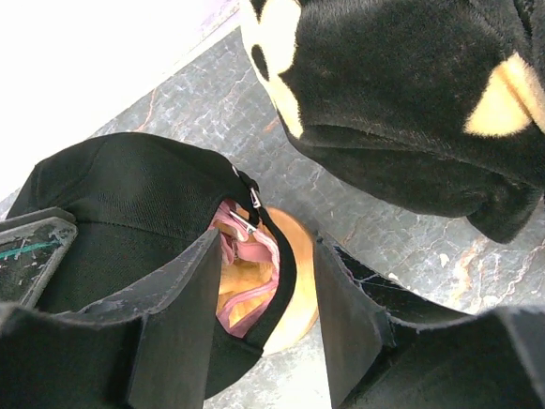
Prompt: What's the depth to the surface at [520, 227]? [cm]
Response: ~24.9cm.

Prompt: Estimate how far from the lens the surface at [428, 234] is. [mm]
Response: ~339mm.

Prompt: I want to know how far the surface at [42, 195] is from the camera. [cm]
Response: ~19.5cm.

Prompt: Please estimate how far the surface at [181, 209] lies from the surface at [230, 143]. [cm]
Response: ~28.4cm.

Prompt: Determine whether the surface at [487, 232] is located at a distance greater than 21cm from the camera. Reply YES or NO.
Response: YES.

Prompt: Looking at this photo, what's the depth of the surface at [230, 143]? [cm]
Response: ~45.6cm.

